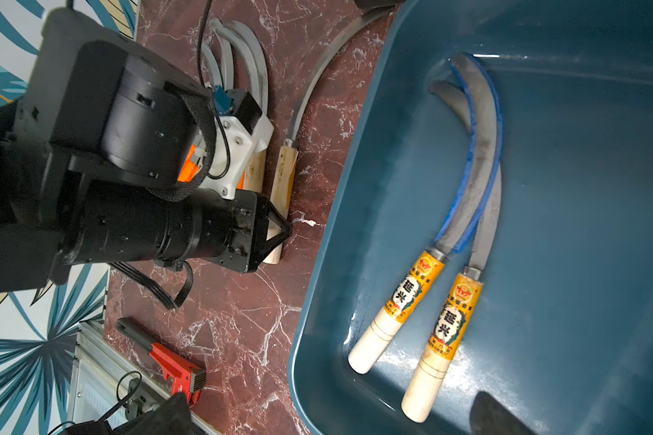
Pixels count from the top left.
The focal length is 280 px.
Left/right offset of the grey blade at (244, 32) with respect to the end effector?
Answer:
left 0.112m
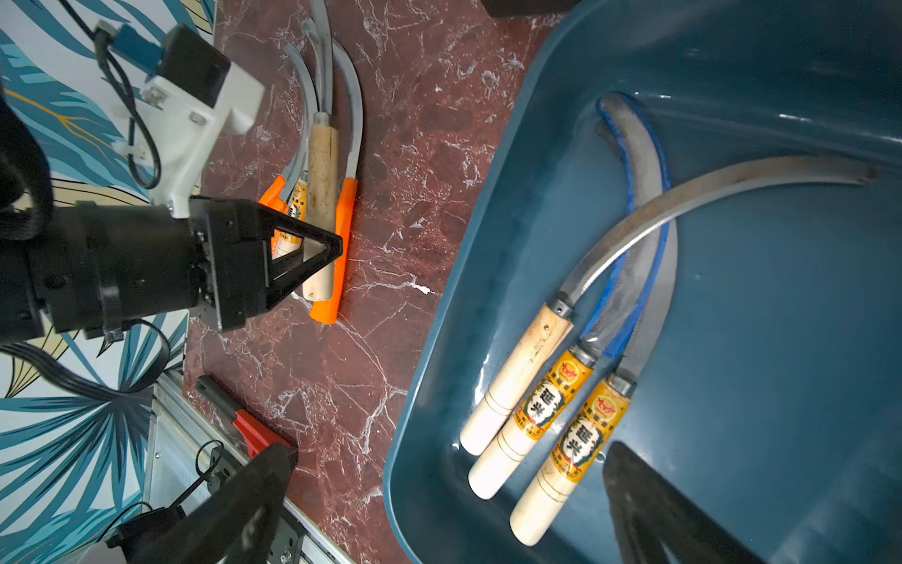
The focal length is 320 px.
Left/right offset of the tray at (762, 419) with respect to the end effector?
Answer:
right 0.185m
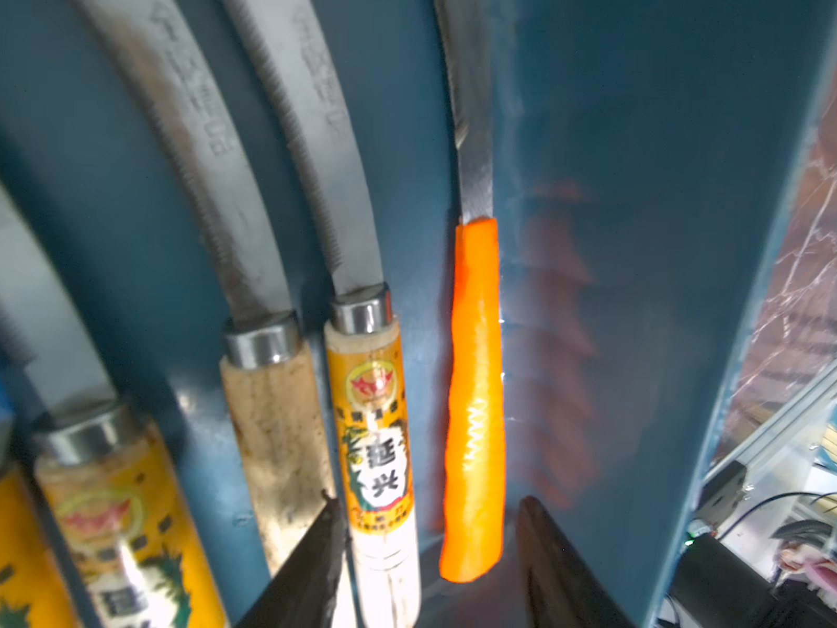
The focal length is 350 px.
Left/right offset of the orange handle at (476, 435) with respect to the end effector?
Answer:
right 0.017m
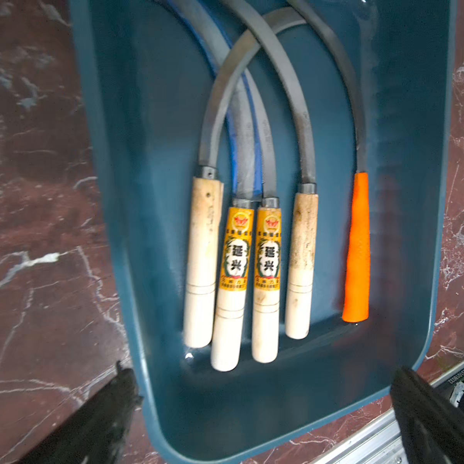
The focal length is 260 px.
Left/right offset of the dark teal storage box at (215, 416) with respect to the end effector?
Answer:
left 0.039m
